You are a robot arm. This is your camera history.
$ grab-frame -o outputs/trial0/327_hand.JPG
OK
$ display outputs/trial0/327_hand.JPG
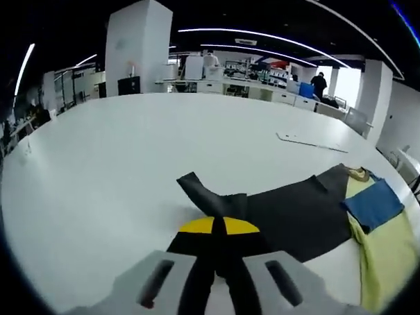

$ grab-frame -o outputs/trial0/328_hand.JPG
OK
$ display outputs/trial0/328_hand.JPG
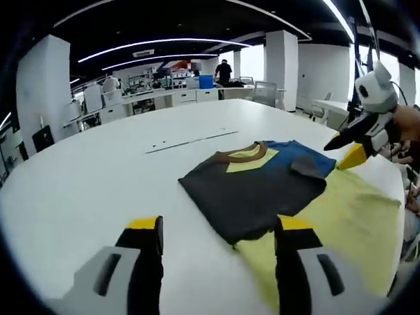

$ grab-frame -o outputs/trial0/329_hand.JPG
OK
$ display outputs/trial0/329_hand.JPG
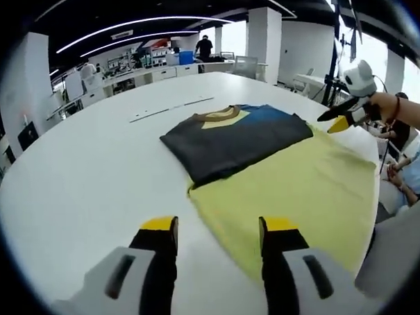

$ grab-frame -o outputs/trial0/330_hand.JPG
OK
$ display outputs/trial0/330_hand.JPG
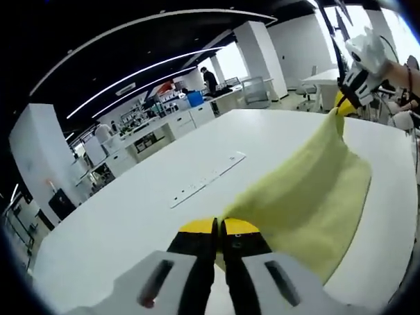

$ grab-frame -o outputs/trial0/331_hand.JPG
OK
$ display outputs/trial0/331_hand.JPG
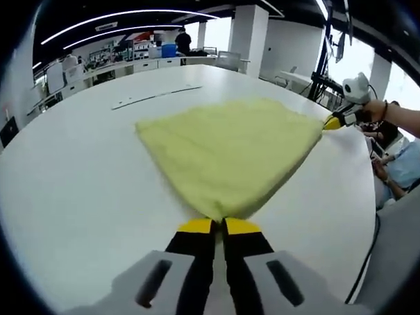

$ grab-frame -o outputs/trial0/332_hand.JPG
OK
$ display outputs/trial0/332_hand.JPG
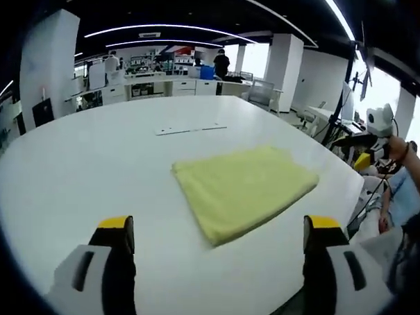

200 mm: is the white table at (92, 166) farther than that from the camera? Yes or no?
yes
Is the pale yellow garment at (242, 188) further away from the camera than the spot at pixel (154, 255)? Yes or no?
yes
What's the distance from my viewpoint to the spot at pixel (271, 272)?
~167 mm
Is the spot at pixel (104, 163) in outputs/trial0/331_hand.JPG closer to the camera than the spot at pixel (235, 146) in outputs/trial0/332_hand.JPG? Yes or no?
yes
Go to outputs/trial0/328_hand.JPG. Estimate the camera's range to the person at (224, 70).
~4191 mm
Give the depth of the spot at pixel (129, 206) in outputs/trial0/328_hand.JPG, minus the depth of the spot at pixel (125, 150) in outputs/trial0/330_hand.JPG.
-1720 mm
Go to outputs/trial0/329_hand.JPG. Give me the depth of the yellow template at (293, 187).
~186 mm
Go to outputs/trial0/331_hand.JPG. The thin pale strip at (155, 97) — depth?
~361 mm
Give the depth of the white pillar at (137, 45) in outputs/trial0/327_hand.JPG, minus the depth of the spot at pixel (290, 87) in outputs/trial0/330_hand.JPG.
-2641 mm
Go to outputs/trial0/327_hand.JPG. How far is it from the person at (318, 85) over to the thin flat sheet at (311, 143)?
~4841 mm
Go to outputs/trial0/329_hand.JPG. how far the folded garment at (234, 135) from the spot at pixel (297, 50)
~5421 mm
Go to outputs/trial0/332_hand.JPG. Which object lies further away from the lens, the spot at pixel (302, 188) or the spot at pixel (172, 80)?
the spot at pixel (172, 80)
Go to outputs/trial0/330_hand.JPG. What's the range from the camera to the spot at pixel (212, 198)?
~371 mm
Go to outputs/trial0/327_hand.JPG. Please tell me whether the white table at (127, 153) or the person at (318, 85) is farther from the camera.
the person
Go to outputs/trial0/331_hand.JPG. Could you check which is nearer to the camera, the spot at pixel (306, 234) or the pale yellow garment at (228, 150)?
the spot at pixel (306, 234)
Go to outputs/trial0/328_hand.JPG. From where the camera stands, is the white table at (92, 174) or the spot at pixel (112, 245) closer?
the spot at pixel (112, 245)
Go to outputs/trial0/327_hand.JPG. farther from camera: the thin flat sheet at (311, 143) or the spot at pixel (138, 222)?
the thin flat sheet at (311, 143)
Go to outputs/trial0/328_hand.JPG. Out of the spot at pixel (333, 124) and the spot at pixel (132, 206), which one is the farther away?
the spot at pixel (333, 124)
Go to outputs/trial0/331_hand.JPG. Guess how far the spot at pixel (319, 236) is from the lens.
~107 mm
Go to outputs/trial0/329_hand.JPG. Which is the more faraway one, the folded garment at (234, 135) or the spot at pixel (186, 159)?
the folded garment at (234, 135)
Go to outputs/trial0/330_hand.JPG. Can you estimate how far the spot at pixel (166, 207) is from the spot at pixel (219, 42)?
~6522 mm
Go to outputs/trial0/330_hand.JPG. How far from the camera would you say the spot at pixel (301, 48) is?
~3000 mm
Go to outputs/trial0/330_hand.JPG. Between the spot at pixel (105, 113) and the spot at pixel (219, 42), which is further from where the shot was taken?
the spot at pixel (105, 113)
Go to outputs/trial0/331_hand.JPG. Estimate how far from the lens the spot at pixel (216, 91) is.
~423 mm
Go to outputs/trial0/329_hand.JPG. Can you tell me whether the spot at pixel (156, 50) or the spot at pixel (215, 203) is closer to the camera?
the spot at pixel (215, 203)
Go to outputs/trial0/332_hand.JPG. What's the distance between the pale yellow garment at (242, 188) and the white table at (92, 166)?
~414 mm
